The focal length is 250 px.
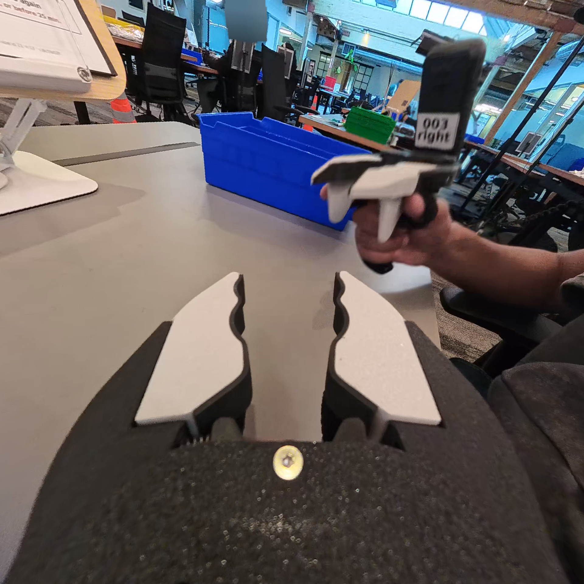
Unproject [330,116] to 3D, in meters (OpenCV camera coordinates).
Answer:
(0.316, -1.434, 1.997)

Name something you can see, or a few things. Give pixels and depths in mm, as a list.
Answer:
- grey table [157, 252]: 276 mm
- blue bin [279, 168]: 389 mm

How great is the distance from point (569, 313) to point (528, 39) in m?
7.82

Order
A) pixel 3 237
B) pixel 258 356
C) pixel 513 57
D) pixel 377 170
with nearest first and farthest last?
pixel 377 170 → pixel 258 356 → pixel 3 237 → pixel 513 57

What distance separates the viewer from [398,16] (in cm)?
499.6

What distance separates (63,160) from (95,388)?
16.38 inches

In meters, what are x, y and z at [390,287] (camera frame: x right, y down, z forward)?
(0.134, -0.006, 0.335)

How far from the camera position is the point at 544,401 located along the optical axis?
21.0 cm

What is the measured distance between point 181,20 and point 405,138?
228.6cm

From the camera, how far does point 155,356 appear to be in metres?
0.08

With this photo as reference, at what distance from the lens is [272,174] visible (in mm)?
398

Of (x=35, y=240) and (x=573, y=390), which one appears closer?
(x=573, y=390)

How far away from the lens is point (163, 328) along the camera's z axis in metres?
0.09

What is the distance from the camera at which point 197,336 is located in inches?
3.31

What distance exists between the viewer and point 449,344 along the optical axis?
1.38 m

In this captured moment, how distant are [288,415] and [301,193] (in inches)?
13.40

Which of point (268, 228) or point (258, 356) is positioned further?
point (268, 228)

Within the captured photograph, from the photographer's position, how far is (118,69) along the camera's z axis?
30.1 cm
